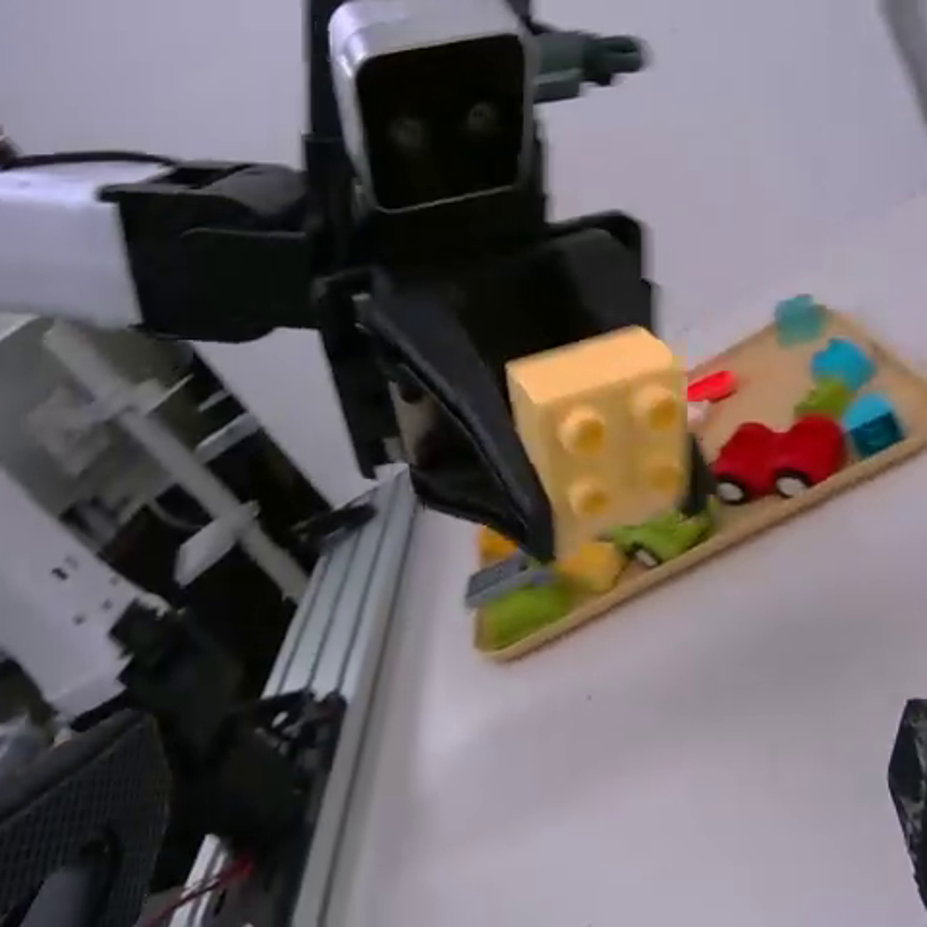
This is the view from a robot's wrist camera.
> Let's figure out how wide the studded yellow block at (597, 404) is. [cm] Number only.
3.2
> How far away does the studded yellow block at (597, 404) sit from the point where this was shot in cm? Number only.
14.6
